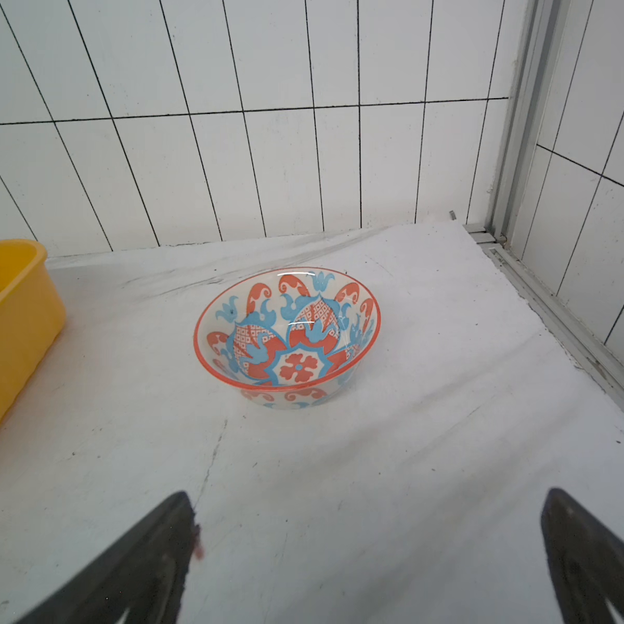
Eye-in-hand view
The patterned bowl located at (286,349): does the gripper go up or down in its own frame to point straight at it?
down

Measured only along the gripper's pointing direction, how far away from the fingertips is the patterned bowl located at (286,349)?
roughly 17.2 cm

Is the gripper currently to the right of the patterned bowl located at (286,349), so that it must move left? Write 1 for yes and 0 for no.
1

